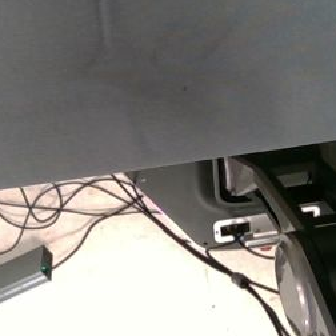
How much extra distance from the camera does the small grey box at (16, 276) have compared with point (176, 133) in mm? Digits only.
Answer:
1175
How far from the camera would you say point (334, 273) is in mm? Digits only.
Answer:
537
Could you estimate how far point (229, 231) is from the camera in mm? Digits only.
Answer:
1056
